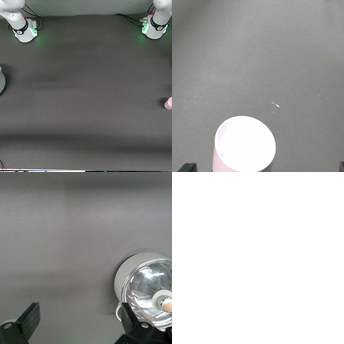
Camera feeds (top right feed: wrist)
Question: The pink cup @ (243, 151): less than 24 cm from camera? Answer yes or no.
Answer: no

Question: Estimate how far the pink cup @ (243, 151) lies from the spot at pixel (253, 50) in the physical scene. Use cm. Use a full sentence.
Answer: The pink cup @ (243, 151) lies at a distance from the spot at pixel (253, 50) of about 27.2 cm.

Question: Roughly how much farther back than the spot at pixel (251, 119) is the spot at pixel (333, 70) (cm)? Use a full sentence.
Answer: The spot at pixel (333, 70) is farther from the camera than the spot at pixel (251, 119) by 27.3 cm.

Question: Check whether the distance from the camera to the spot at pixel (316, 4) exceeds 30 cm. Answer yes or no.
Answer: yes

